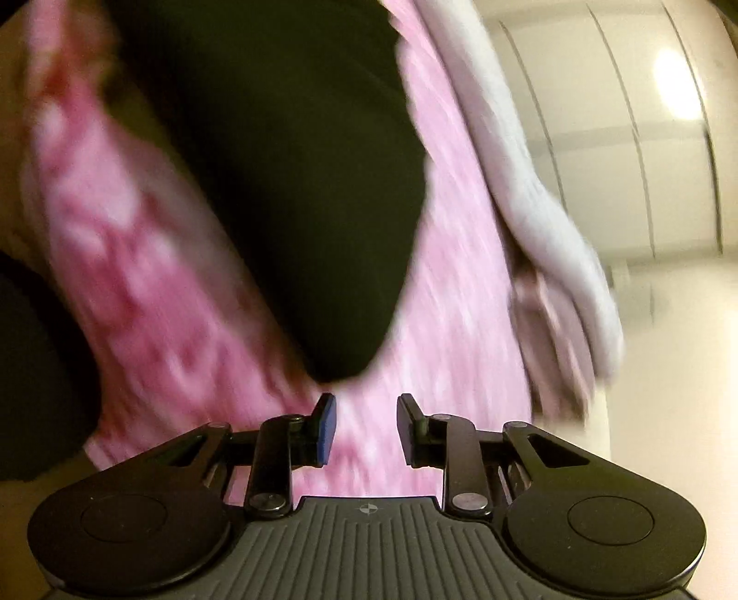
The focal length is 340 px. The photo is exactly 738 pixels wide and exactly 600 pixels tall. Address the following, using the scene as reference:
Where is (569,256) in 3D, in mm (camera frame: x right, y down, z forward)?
(556, -170, 819)

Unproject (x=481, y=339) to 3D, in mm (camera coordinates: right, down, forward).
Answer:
(156, 28, 448)

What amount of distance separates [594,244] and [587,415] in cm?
159.8

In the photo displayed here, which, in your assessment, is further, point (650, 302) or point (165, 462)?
point (650, 302)

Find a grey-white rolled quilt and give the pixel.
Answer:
(544, 198)

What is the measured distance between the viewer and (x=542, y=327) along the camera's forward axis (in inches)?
33.83

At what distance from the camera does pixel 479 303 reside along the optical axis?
47.3 centimetres

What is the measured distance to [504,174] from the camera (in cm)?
77.5

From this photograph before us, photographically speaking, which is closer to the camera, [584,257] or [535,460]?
[535,460]

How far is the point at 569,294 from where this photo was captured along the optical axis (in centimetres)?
85.3

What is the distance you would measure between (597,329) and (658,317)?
3.575 ft

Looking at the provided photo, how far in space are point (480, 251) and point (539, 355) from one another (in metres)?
0.533

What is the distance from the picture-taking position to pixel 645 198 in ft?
5.398

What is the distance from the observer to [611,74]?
4.385 feet

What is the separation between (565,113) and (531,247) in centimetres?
157.5

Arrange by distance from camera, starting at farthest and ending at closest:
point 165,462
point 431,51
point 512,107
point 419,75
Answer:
point 512,107 > point 431,51 > point 419,75 > point 165,462

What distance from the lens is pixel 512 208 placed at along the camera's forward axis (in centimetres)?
81.2

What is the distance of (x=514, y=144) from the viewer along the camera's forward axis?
0.744 m
